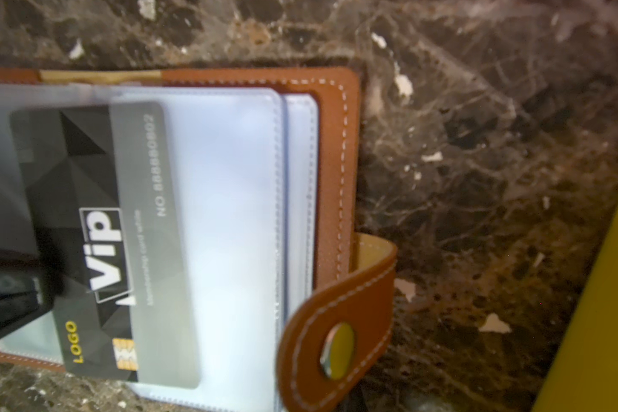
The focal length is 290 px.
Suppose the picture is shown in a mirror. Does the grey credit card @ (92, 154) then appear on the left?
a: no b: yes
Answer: a
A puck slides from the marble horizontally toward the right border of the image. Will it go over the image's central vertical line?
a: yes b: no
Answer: b
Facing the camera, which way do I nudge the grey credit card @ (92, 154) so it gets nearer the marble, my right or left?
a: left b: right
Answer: a
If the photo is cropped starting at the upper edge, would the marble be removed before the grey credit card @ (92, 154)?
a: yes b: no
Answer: a
